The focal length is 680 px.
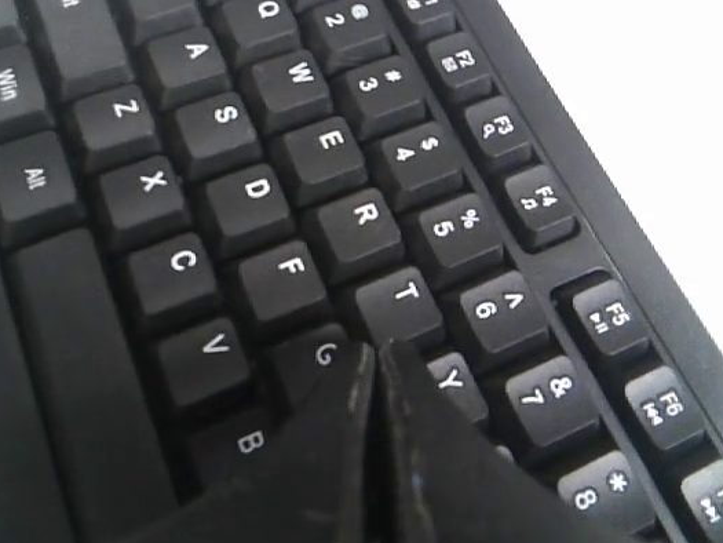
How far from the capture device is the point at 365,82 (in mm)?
150

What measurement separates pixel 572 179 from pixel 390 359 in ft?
0.220

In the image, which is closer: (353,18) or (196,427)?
(196,427)

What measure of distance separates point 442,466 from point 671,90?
15.0 cm

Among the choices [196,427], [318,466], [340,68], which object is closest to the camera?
[318,466]

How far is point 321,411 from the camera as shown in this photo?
0.091 metres

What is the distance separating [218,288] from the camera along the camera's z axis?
0.134 metres

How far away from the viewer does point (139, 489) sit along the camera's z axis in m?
0.121

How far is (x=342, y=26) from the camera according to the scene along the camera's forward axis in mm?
155

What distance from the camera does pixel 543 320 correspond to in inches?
5.30

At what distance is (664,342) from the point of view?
13.7cm

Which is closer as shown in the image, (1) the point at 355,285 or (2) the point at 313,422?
(2) the point at 313,422

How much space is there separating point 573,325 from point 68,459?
98 mm

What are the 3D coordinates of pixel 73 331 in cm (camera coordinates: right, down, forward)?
(-5.4, 1.1, 12.9)

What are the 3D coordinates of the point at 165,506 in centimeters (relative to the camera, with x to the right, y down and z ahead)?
(-3.4, 4.0, 12.0)

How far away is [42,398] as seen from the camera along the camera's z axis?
0.420ft

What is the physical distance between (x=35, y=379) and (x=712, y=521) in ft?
0.412

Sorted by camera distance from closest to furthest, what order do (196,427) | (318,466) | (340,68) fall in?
(318,466), (196,427), (340,68)

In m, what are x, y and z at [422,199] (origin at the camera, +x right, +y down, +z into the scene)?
(0.013, -0.015, 0.144)

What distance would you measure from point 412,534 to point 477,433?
2.5 cm

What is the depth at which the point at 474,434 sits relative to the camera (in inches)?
3.37

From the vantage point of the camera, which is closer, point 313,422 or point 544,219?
point 313,422

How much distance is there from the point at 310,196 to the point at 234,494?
8.1cm
